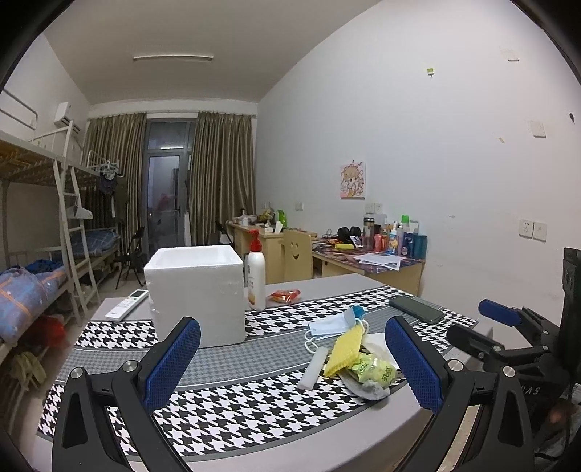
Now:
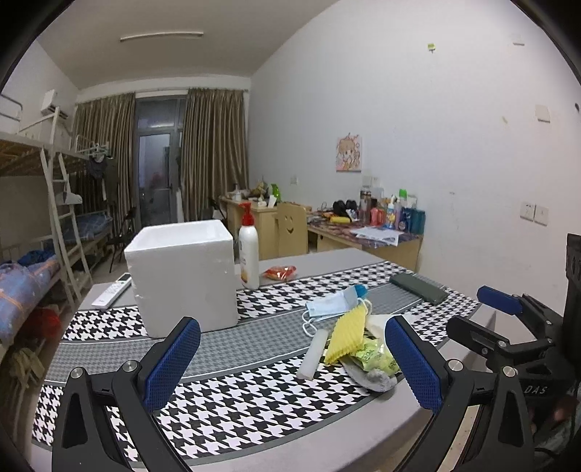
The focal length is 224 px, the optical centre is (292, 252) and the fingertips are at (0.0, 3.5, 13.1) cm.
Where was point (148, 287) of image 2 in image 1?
[163, 302]
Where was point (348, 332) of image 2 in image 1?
[345, 348]
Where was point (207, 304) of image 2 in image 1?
[216, 321]
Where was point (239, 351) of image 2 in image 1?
[245, 364]
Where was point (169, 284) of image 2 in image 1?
[184, 301]
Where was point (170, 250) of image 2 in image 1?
[185, 271]
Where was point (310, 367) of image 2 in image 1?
[310, 379]
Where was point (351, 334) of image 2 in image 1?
[348, 350]
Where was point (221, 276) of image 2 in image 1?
[230, 297]
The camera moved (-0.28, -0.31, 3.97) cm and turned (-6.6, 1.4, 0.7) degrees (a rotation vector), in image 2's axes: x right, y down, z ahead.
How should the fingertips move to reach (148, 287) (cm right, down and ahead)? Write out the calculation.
In image 1: (163, 302)
Lens distortion: too large to triangulate
Estimated depth ≈ 28.3 cm
Right of the camera ≈ -21.6 cm
Down from the camera ≈ 5.1 cm
From the fingertips = (right, down, depth) − fingertips = (-21.6, 5.1, 28.3) − (0.0, 3.5, 13.1) = (-21.6, 1.6, 15.2) cm
Is that point where the fingertips would close? no
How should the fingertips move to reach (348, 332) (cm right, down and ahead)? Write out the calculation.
In image 1: (345, 348)
Lens distortion: too large to triangulate
Estimated depth ≈ 30.9 cm
Right of the camera ≈ 8.2 cm
Down from the camera ≈ 11.7 cm
From the fingertips = (right, down, depth) − fingertips = (8.2, 11.7, 30.9) − (0.0, 3.5, 13.1) = (8.2, 8.2, 17.8) cm
Is that point where the fingertips would close? no
